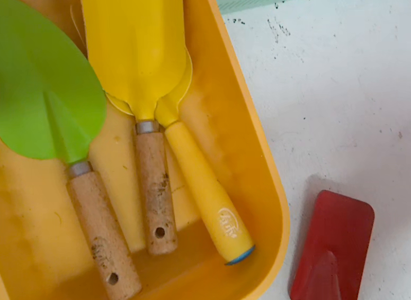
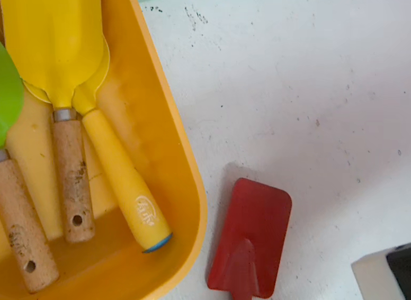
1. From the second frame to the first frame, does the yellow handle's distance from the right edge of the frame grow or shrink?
shrink
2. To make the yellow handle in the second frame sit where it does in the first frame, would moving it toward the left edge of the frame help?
no
